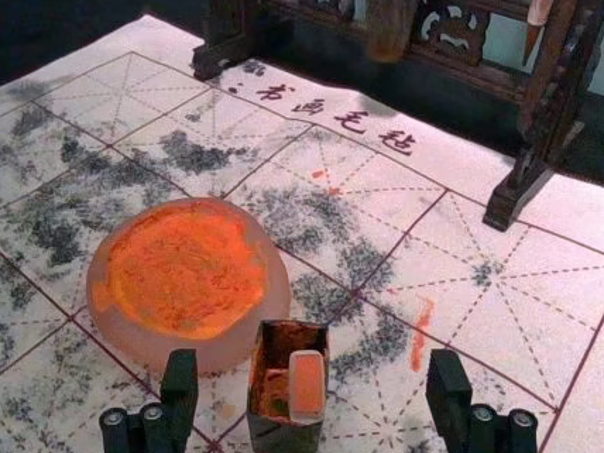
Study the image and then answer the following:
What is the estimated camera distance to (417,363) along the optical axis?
23.7cm

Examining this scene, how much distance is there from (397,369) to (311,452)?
0.173ft

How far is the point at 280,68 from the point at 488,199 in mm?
205

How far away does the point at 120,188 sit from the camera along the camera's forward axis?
0.325 meters

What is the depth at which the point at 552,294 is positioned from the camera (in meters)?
0.260

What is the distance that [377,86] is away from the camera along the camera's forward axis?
1.309ft

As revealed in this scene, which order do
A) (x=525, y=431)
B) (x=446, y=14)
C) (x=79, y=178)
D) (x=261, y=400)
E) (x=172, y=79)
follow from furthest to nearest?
1. (x=172, y=79)
2. (x=79, y=178)
3. (x=446, y=14)
4. (x=261, y=400)
5. (x=525, y=431)

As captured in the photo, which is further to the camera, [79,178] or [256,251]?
[79,178]

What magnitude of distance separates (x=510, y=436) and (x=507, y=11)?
0.220 meters

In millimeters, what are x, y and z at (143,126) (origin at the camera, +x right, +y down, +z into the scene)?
(-108, -68, 371)

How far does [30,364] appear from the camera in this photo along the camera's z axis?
0.790 feet

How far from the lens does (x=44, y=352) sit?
245 millimetres

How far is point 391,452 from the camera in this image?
0.211m

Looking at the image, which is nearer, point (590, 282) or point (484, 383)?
point (484, 383)

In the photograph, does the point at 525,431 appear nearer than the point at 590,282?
Yes

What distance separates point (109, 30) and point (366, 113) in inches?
10.25

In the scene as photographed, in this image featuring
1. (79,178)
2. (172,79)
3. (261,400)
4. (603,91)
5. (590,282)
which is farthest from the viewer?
(172,79)

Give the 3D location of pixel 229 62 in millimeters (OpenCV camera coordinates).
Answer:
(-57, -129, 429)

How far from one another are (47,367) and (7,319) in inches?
1.47

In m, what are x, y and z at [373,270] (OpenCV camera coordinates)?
(0.035, 0.021, 0.275)

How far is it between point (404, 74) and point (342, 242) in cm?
17.9

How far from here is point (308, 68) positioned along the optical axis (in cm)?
42.1

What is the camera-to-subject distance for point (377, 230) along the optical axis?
0.965ft
